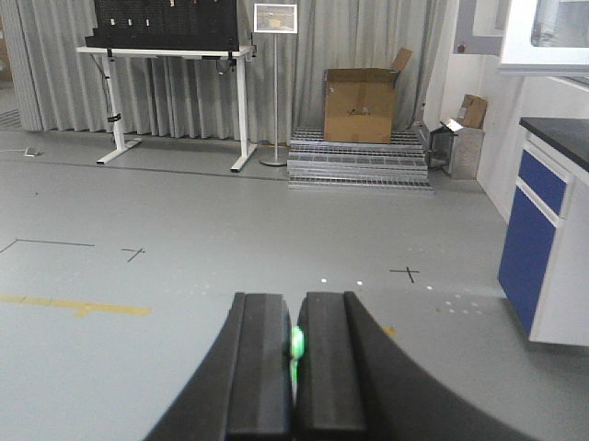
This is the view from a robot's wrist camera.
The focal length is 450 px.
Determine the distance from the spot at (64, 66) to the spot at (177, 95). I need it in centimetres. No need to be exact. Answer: 106 cm
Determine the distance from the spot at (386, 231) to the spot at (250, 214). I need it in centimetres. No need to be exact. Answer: 78 cm
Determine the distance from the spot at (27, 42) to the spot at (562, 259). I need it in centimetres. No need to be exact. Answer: 430 cm
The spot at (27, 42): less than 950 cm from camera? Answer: yes
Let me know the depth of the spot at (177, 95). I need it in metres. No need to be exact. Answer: 3.89 m
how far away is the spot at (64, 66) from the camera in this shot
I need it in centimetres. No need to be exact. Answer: 402 cm
